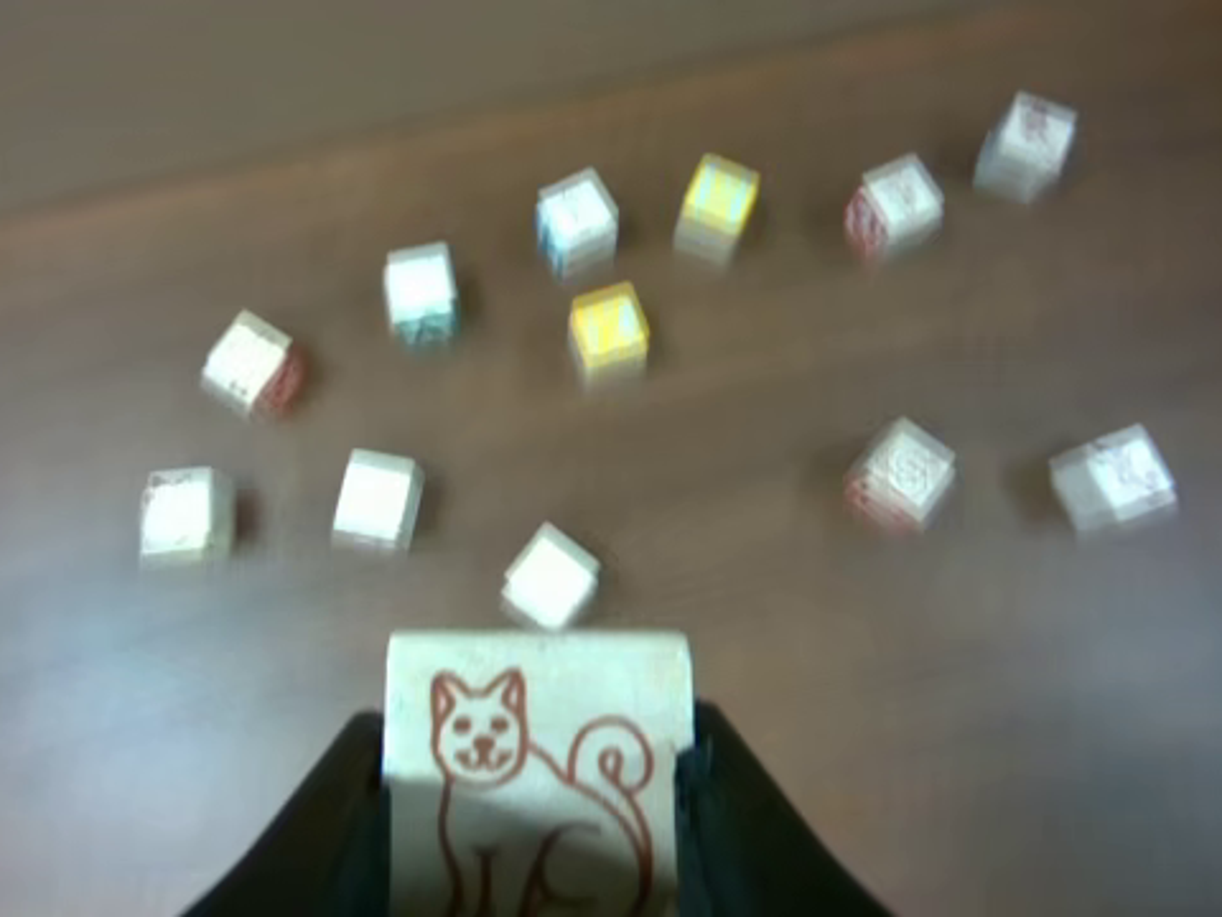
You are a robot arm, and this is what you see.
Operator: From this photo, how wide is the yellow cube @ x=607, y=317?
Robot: 3.4 cm
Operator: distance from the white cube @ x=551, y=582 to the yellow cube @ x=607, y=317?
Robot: 12.4 cm
